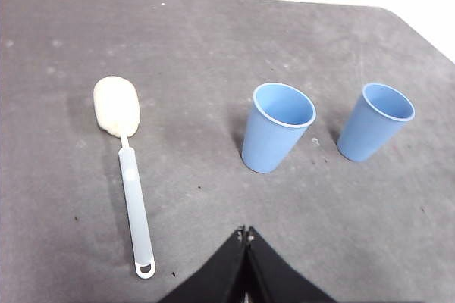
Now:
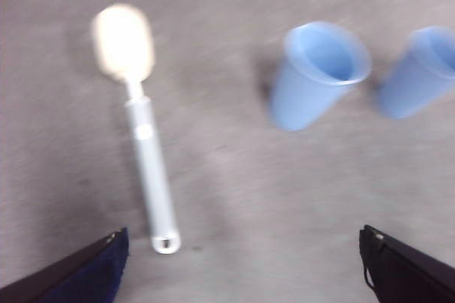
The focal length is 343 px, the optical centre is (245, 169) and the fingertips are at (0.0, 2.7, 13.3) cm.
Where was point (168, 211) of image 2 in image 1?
[148, 241]
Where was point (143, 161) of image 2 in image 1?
[128, 199]
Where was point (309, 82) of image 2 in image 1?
[270, 126]
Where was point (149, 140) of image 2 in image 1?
[133, 181]
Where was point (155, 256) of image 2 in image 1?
[135, 281]
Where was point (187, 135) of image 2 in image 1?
[169, 178]
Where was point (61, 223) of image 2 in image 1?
[52, 253]
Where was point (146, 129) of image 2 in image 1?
[132, 172]
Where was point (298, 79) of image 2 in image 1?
[262, 124]
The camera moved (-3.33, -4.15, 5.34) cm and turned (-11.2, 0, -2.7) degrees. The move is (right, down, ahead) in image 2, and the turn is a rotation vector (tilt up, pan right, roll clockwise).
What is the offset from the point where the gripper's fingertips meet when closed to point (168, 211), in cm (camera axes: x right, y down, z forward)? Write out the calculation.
In image 1: (148, 241)
Lens distortion: small
Corrected for the turn = (148, 241) rotated by (11.2, 0, 2.7) degrees = (148, 168)
Disparity in y = 168 - 211 = -43 px
Pixels from centre = 168 - 169 = -1 px
Depth = (focal length * move down - pixels from centre * move ahead) / disparity = (343 * (-4.15) - (-1) * 5.34) / (-43) = (-1423.45 - (-5.34)) / (-43) = -1418.11 / (-43) = 33.0 cm
Right of the camera = (x - centre x) * depth / focal length = (168 - 245) * 33.0 / 343 = -7.4 cm
Down from the camera = (y - centre y) * depth / focal length = (211 - 169) * 33.0 / 343 = 4.0 cm
Offset = (right, down, depth) - fingertips = (-7.4, 4.0, 33.0) - (0.0, 2.7, 13.3) = (-7.4, 1.3, 19.7) cm
Is that point where the fingertips would close? no
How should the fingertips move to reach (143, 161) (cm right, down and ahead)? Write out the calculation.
In image 1: (128, 199)
Lens distortion: small
Corrected for the turn = (128, 199) rotated by (11.2, 0, 2.7) degrees = (128, 126)
Disparity in y = 126 - 161 = -35 px
Pixels from centre = 126 - 169 = -43 px
Depth = (focal length * move down - pixels from centre * move ahead) / disparity = (343 * (-4.15) - (-43) * 5.34) / (-35) = (-1423.45 - (-229.62)) / (-35) = -1193.83 / (-35) = 34.1 cm
Right of the camera = (x - centre x) * depth / focal length = (143 - 245) * 34.1 / 343 = -10.1 cm
Down from the camera = (y - centre y) * depth / focal length = (161 - 169) * 34.1 / 343 = -0.8 cm
Offset = (right, down, depth) - fingertips = (-10.1, -0.8, 34.1) - (0.0, 2.7, 13.3) = (-10.1, -3.5, 20.8) cm
Is that point where the fingertips would close? no
